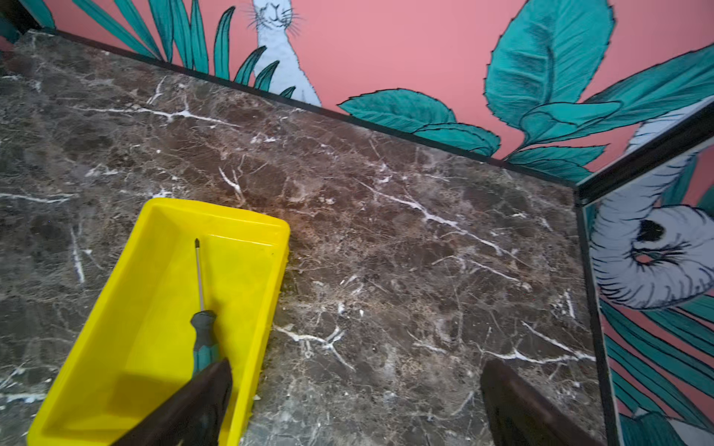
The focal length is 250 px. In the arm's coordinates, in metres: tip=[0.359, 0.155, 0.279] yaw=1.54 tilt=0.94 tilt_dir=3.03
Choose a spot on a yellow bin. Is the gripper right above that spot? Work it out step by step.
Yellow bin: at (127, 366)
Spot straight below the gripper: (332, 364)
Error right in the image ≈ -0.244 m
Error up in the image ≈ -0.006 m
Image right, in the arm's axes = (cos(yaw), sin(yaw)) = (cos(1.54), sin(1.54)) = (0.031, 1.000)
Image up, in the arm's axes = (-sin(yaw), cos(yaw)) = (-1.000, 0.031)
Move = error right × image right + error up × image up = -0.244 × (0.031, 1.000) + (-0.006) × (-1.000, 0.031) = (-0.002, -0.244) m
Target = tip + move = (0.359, 0.155) + (-0.002, -0.244) = (0.357, -0.089) m
Length of the move = √((-0.002)² + (-0.244)²) = 0.244 m
Lined up (within 0.02 m)? 0.244 ≥ 0.02, so no
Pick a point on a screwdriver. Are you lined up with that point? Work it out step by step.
Screwdriver: at (204, 318)
Spot straight below the gripper: (332, 364)
Error right in the image ≈ -0.163 m
Error up in the image ≈ 0.046 m
Image right, in the arm's axes = (cos(yaw), sin(yaw)) = (cos(1.54), sin(1.54)) = (0.031, 1.000)
Image up, in the arm's axes = (-sin(yaw), cos(yaw)) = (-1.000, 0.031)
Move = error right × image right + error up × image up = -0.163 × (0.031, 1.000) + 0.046 × (-1.000, 0.031) = (-0.051, -0.162) m
Target = tip + move = (0.359, 0.155) + (-0.051, -0.162) = (0.308, -0.007) m
Length of the move = √((-0.051)² + (-0.162)²) = 0.170 m
Lined up (within 0.02 m)? 0.170 ≥ 0.02, so no
